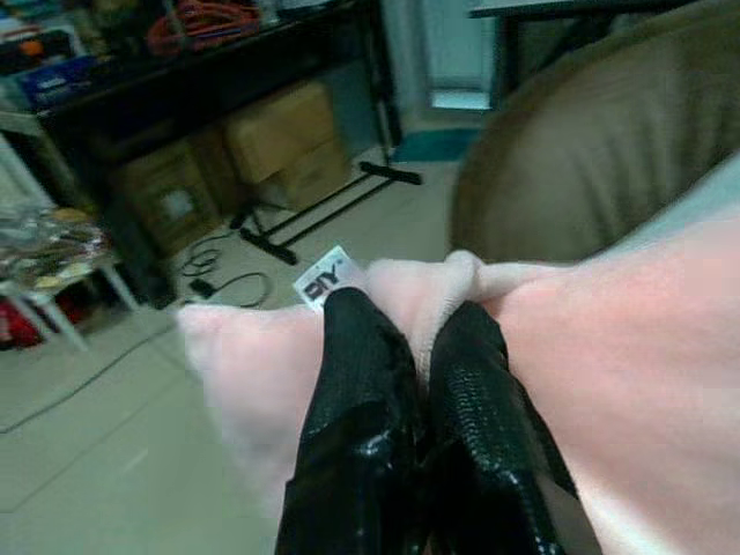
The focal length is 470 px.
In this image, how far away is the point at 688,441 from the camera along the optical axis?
0.078 meters

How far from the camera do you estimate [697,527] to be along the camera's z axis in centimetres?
7.6

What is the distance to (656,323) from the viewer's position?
8.2 cm

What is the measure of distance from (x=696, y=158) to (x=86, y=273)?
58.79 inches

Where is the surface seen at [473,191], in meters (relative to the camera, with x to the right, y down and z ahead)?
(0.146, -0.115, 0.665)

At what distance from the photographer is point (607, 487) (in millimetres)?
80

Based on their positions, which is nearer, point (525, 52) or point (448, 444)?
point (448, 444)

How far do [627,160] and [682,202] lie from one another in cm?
14.5

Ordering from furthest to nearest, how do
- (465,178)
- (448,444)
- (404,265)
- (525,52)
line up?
(525,52) → (465,178) → (404,265) → (448,444)

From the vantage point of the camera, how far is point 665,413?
80 mm

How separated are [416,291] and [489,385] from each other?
0.027m

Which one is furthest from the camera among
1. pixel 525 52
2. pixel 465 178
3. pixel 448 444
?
pixel 525 52

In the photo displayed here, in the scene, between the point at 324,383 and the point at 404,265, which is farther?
the point at 404,265

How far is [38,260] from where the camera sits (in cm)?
133.1

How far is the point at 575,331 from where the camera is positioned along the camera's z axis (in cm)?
8.7

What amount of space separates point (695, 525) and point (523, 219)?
1.990 feet

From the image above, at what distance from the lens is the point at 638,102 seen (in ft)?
2.144

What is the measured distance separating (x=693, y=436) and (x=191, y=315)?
11.1 centimetres

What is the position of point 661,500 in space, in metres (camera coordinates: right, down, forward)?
(0.049, 0.038, 0.078)

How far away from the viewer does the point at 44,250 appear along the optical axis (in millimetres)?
1320

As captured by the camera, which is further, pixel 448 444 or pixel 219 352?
pixel 219 352

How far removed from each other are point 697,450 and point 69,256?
1.597 meters

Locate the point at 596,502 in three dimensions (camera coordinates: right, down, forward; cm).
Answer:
(3.8, 3.9, 7.9)
